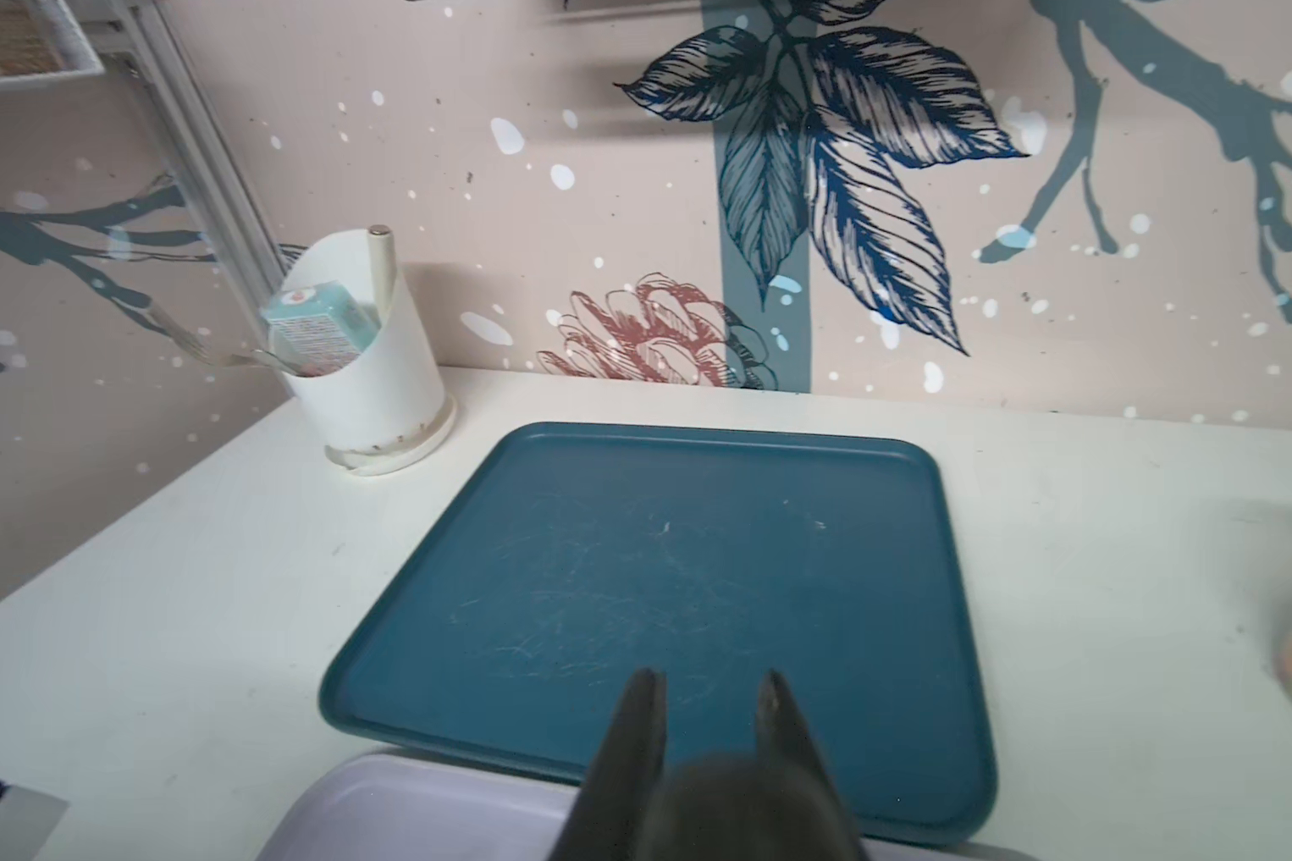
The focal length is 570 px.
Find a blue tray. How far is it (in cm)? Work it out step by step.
Pixel: (705, 554)
Opposite edges: (411, 554), (975, 654)
Size in pixels = sqrt((975 - 411)^2 + (654 - 554)^2) = 573 px
Real size: about 38.3 cm
Depth = focal length * real size / size in pixels = 570 * 38.3 / 573 = 38.1 cm
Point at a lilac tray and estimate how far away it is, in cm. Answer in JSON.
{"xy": [394, 822], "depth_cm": 28.5}
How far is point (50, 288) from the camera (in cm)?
51.0
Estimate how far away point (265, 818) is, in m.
0.30
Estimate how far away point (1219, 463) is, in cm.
43.4
